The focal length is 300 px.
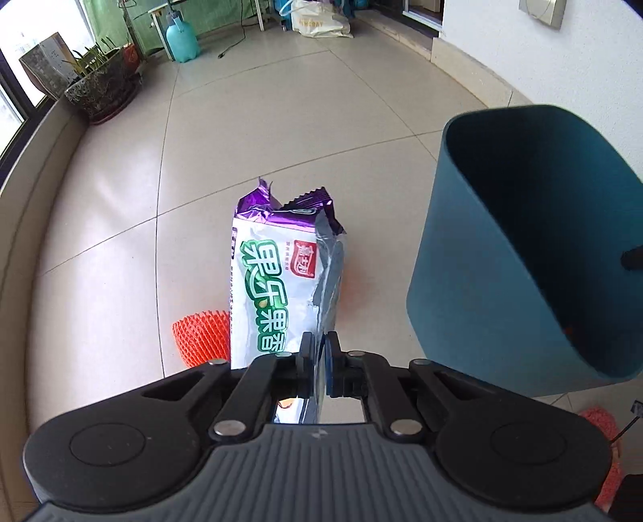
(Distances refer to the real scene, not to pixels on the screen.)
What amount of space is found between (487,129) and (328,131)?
1.514ft

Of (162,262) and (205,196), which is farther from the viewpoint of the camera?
(205,196)

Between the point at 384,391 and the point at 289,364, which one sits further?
the point at 289,364

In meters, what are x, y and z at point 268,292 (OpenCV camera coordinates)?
(-0.026, 0.013, 0.140)

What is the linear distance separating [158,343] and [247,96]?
0.685 metres

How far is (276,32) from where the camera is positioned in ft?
3.363

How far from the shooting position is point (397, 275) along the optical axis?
0.447 meters

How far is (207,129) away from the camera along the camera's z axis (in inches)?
26.78

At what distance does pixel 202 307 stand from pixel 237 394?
41.0cm

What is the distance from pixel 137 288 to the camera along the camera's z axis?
0.473 meters

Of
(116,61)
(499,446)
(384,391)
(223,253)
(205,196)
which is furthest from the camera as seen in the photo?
(116,61)

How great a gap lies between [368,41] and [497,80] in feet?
1.866

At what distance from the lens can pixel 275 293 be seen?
5.49 inches

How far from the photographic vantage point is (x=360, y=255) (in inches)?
18.44

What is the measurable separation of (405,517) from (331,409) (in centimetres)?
35.9

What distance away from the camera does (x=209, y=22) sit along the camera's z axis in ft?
3.539

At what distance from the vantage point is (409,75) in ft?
2.410

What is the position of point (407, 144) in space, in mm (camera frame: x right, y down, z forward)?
(178, -256, 583)

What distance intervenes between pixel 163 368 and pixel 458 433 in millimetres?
462

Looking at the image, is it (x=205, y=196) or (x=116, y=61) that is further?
(x=116, y=61)

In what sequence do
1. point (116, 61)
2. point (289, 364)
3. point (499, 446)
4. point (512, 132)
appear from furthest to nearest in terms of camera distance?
point (116, 61)
point (512, 132)
point (289, 364)
point (499, 446)

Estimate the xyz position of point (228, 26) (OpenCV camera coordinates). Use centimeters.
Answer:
(-48.9, -123.0, 112.2)

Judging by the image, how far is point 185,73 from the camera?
0.915 m
